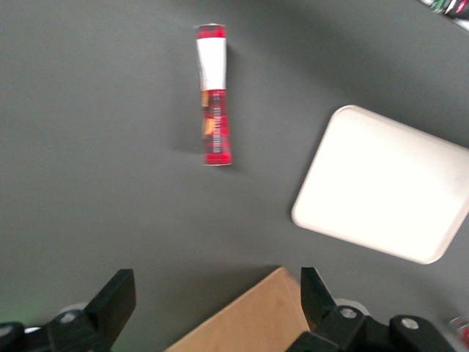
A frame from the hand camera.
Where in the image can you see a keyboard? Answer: not in view
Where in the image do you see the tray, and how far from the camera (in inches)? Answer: (388, 183), 23.8 in
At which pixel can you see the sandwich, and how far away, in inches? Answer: no sandwich in this image
